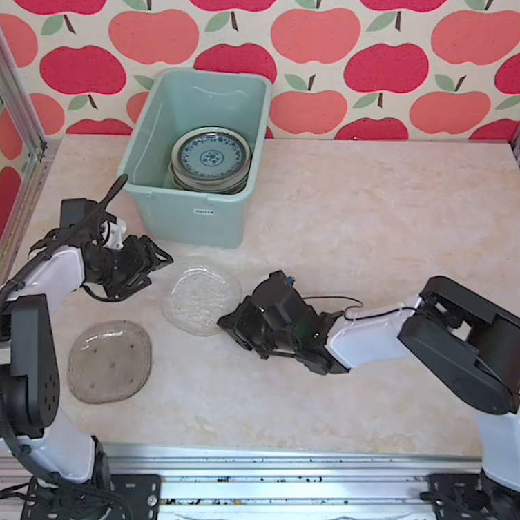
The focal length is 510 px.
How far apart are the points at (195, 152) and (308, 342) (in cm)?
54.9
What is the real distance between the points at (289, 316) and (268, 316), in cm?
3.6
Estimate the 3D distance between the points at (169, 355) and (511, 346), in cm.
57.7
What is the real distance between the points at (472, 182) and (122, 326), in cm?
82.4
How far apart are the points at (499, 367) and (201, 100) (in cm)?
82.1
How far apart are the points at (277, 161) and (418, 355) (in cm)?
72.0
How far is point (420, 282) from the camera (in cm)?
99.6
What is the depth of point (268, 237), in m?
1.062
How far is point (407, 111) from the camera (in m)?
1.211
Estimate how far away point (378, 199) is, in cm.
112.8
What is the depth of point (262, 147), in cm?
96.6
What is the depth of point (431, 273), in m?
1.009
